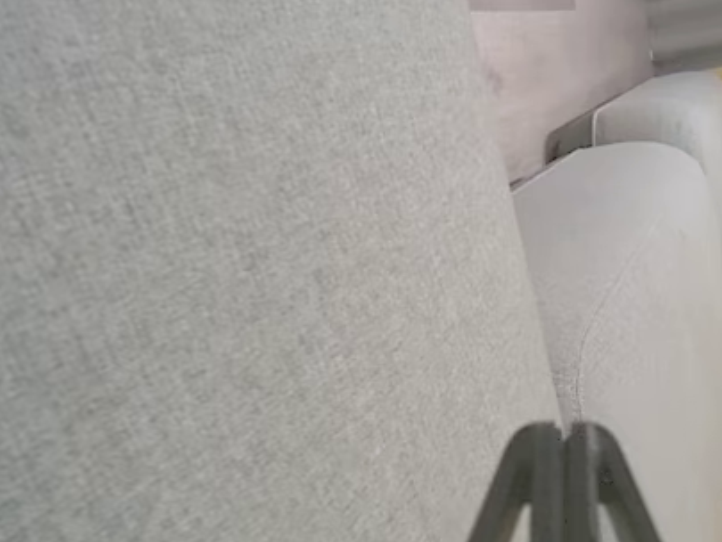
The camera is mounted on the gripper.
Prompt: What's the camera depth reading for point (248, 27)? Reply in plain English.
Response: Close to 21.3 cm.

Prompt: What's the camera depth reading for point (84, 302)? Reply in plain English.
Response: Close to 15.6 cm.

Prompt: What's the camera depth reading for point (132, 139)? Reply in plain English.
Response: Close to 17.3 cm.

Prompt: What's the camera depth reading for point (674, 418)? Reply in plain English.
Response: Close to 77.9 cm.

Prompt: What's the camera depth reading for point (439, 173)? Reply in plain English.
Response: Close to 29.9 cm.

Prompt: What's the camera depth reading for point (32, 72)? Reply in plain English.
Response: Close to 15.7 cm.

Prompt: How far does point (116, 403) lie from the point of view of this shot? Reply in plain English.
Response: About 15.8 cm from the camera.

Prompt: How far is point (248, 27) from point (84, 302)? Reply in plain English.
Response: About 8.5 cm apart.

